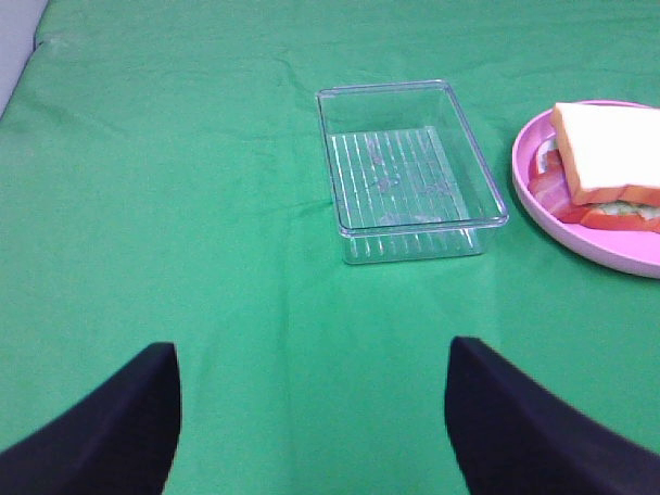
How far in front of the end effector tip, along its axis, is the sandwich at (605, 164)? Reply in plain English.

Approx. 33.2 cm.

How far does the camera sit from the plate at (605, 248)? Reply in plain English.

About 42.0 cm.

Left of the end effector or right of it, where's the sandwich at (605, 164)? Reply in plain English.

The answer is right.

Need the left-right offset of the plate at (605, 248) wrt the fingertips. Reply in plain English.

23.3 cm to the right, approximately.

